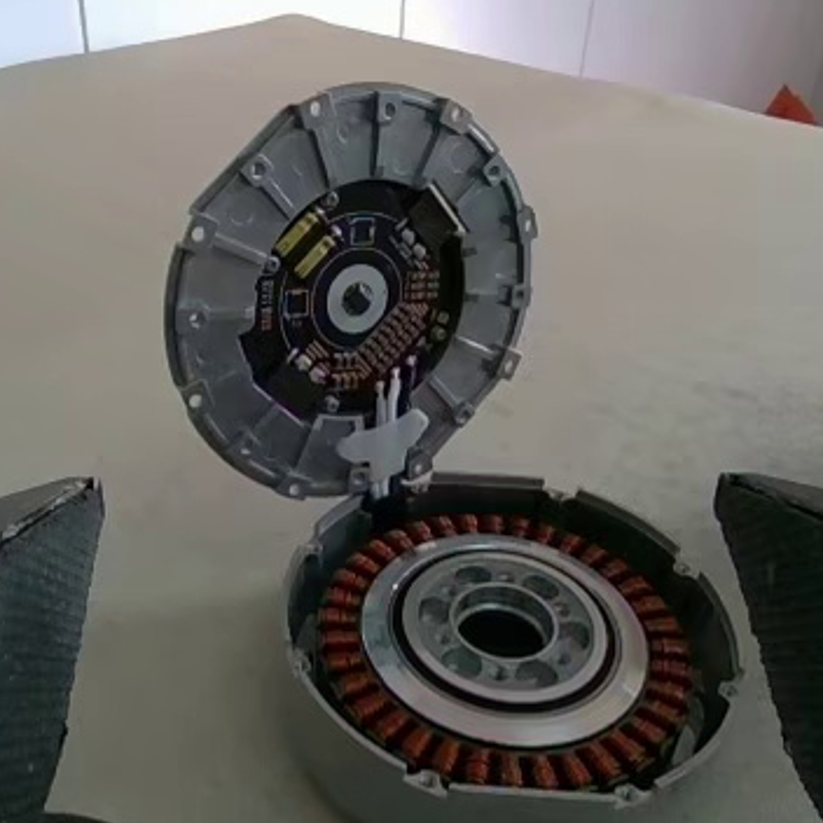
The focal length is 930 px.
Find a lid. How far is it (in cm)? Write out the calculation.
Position in the image: (351, 265)
Endpoints: (216, 448), (485, 134)
Span in the image = sqrt((485 - 216)^2 + (448 - 134)^2) = 413 px
Physical span: about 8.0 cm
Distance from the camera = focal length * physical span / span in the image = 930 * 8.0 / 413 = 18.0 cm
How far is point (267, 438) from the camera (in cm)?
19.1
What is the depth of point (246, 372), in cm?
18.4
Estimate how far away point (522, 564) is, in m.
0.197
